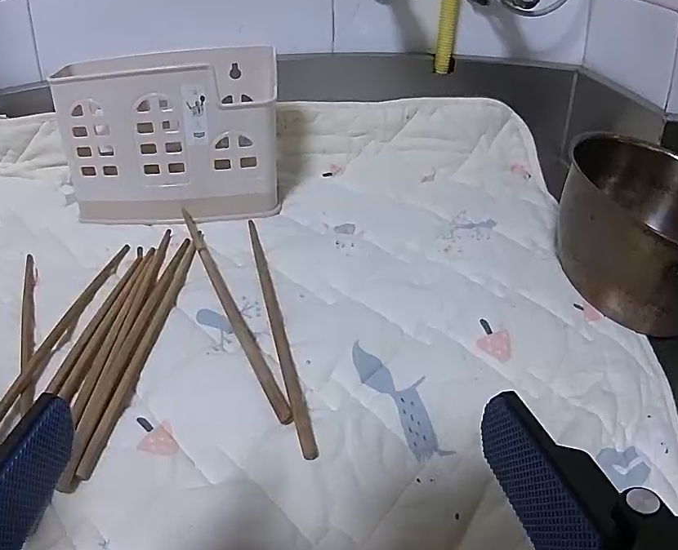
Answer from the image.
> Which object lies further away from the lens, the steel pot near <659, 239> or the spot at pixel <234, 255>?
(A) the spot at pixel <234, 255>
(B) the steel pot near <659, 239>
(A) the spot at pixel <234, 255>
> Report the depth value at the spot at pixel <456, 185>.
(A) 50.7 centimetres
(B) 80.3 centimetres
(A) 50.7 centimetres
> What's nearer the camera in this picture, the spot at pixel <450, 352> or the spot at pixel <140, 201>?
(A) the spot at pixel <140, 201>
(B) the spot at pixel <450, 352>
(B) the spot at pixel <450, 352>
